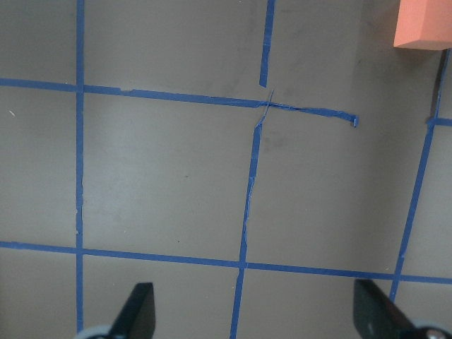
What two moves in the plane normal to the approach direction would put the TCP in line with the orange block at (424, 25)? right 8.3 in / up 7.9 in
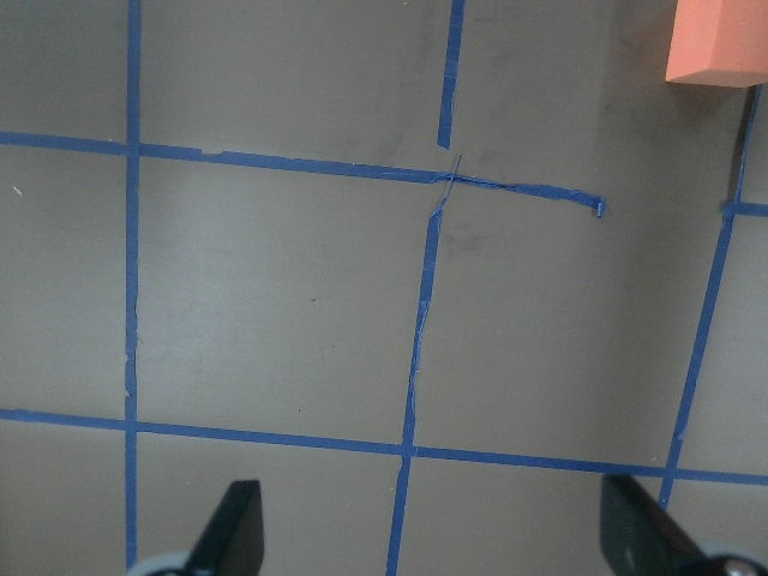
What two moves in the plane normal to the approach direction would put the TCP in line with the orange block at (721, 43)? right 8.3 in / up 7.9 in
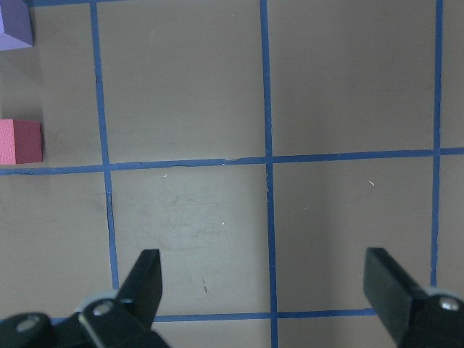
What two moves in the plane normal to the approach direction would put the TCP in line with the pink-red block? left 12.3 in / up 0.7 in
